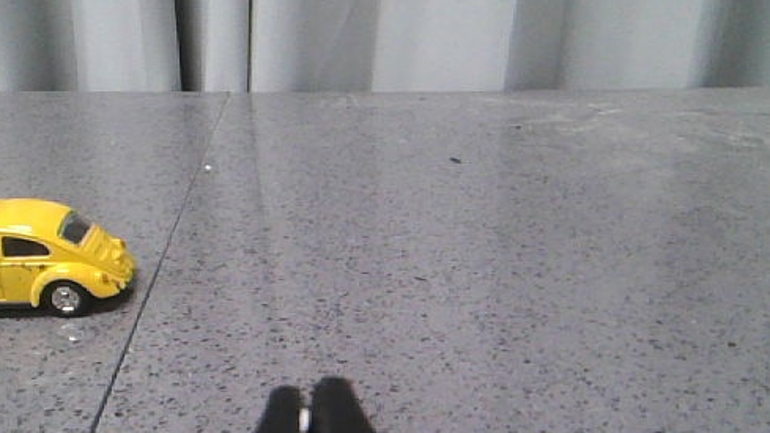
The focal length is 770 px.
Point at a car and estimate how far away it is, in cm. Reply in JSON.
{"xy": [3, 257], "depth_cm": 31.9}
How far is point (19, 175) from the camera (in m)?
0.488
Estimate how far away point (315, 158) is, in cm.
51.7
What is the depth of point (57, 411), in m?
0.268
